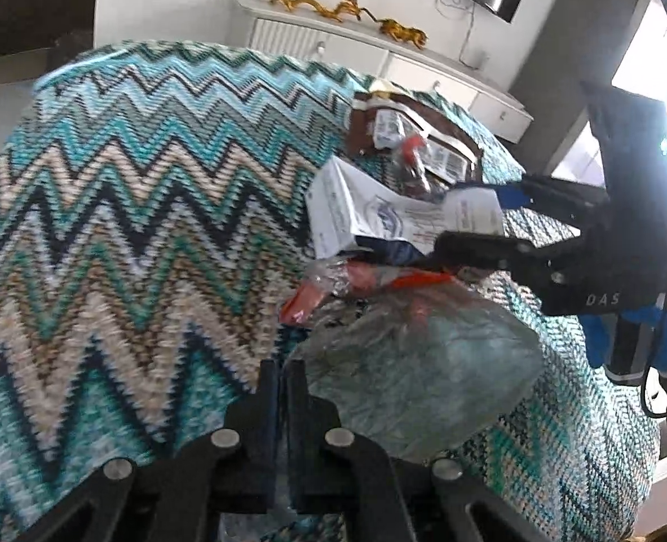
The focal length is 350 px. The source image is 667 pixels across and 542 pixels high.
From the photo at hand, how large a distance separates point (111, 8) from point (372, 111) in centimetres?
149.2

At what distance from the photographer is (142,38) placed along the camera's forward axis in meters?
1.078

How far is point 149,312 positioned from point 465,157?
26.7 centimetres

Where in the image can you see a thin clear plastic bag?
(423, 379)

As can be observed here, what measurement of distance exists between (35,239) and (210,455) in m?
0.142

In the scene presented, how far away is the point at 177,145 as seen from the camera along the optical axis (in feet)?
0.666

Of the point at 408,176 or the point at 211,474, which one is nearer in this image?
the point at 211,474

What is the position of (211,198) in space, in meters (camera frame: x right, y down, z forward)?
(-0.068, -0.041, 0.184)

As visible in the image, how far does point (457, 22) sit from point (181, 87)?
74.75 inches

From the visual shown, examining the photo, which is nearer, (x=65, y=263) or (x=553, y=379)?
(x=65, y=263)

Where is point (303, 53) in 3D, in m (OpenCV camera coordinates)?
(-0.089, -0.847, 1.156)

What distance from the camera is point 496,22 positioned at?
4.920 ft

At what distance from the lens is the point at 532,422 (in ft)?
0.560

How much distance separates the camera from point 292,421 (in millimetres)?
85

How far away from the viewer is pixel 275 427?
8.3 cm

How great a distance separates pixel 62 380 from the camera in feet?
0.314

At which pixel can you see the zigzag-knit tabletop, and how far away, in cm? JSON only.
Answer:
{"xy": [107, 238], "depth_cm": 14.1}

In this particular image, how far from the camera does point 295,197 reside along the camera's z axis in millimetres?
211

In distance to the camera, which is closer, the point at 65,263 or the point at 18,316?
the point at 18,316
